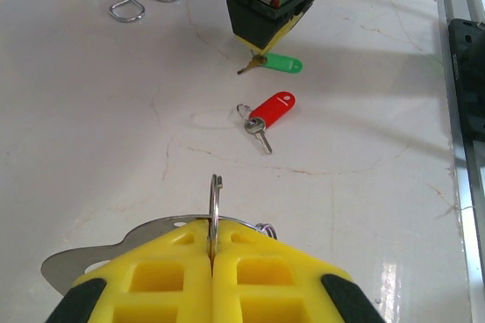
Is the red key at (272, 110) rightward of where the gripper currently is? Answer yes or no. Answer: Yes.
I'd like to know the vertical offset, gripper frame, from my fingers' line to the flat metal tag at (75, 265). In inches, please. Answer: Down: 4.4 inches.
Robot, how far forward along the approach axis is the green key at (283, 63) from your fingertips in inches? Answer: 10.8 inches.
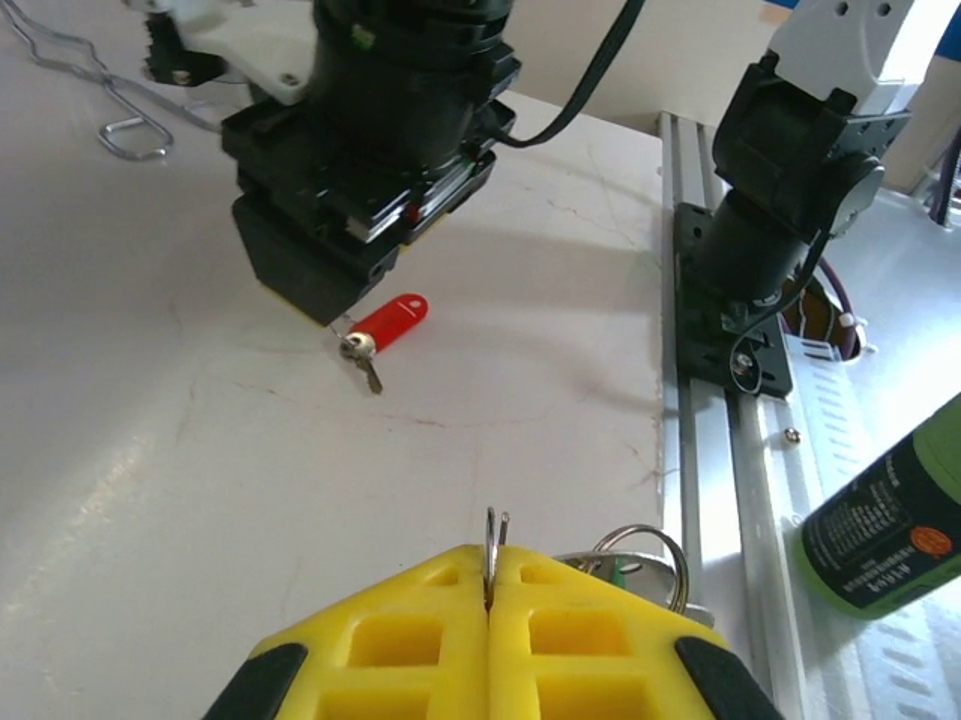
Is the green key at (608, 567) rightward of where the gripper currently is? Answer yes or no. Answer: Yes.
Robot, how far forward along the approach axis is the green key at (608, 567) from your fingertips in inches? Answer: 4.3 inches.
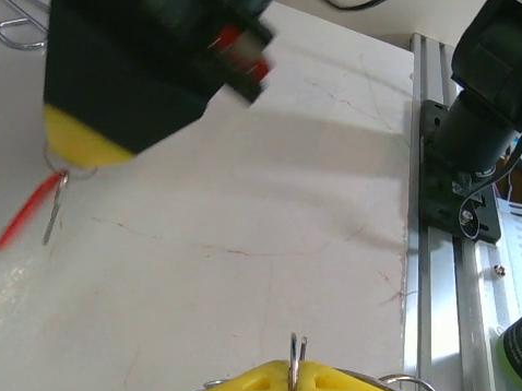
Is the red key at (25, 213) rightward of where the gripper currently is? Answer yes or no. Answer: No.
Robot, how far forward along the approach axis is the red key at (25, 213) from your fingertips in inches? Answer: 6.6 inches.
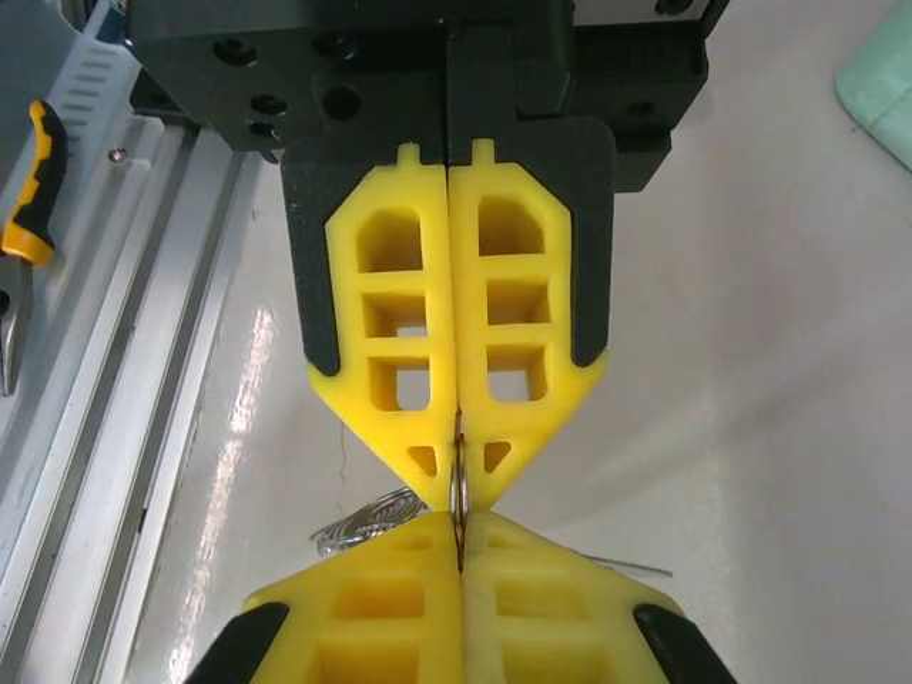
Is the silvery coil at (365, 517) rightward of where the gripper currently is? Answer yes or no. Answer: No.
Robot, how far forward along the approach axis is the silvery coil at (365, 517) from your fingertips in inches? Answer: 4.4 inches.
